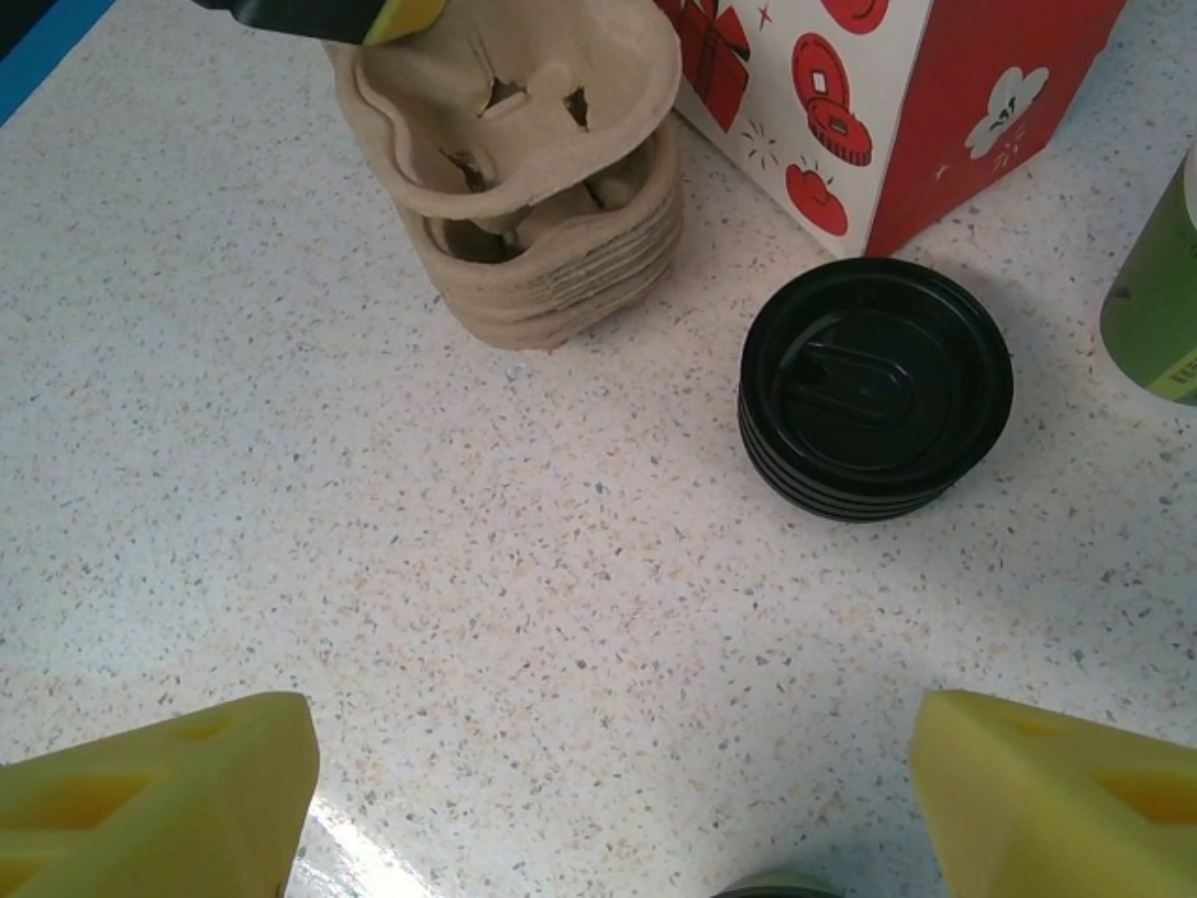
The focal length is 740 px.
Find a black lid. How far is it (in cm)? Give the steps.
Pixel: (874, 369)
Endpoints: (741, 389), (1010, 389)
Span in pixels = 1010 - 741 = 269 px
Actual span ≈ 8.9 cm
Depth = focal length * actual span / span in pixels = 740 * 8.9 / 269 = 24.5 cm
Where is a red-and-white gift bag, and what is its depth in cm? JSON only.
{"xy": [870, 113], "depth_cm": 24.1}
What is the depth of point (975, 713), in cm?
8.0
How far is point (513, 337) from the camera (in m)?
0.297
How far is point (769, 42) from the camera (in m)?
0.265
